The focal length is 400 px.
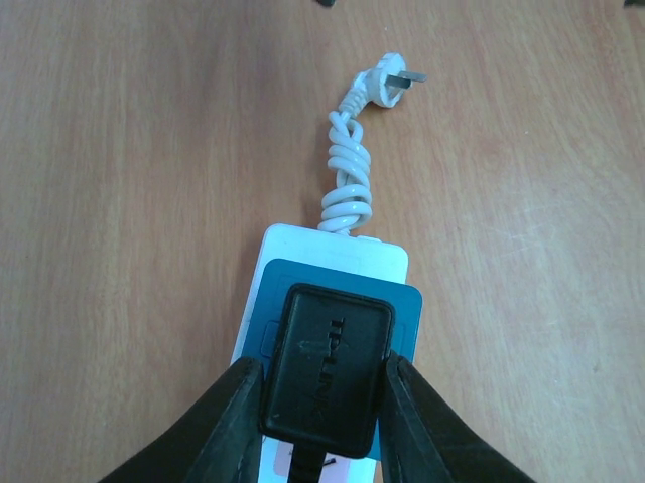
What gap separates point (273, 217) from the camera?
0.249 m

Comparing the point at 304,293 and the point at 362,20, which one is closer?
the point at 304,293

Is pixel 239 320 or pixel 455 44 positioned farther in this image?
pixel 455 44

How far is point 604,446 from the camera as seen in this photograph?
20.1cm

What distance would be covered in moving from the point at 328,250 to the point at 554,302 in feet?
0.442

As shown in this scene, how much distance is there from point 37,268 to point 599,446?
33.7 centimetres

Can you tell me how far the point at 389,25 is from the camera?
0.289 m

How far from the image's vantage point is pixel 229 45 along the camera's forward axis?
0.957 feet

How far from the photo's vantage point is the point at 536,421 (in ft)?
0.676

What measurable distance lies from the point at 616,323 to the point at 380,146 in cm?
17.1

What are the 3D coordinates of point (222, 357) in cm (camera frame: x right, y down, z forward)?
(-5.5, 6.8, 22.5)

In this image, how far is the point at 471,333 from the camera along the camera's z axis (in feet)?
0.725

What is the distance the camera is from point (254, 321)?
0.139 metres

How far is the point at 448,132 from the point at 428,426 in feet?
0.761

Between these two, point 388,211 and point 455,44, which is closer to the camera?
point 388,211

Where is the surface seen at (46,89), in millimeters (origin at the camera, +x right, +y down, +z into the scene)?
(-202, -111, 289)

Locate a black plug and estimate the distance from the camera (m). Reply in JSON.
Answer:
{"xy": [328, 337], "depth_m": 0.091}

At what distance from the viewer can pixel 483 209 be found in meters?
0.243
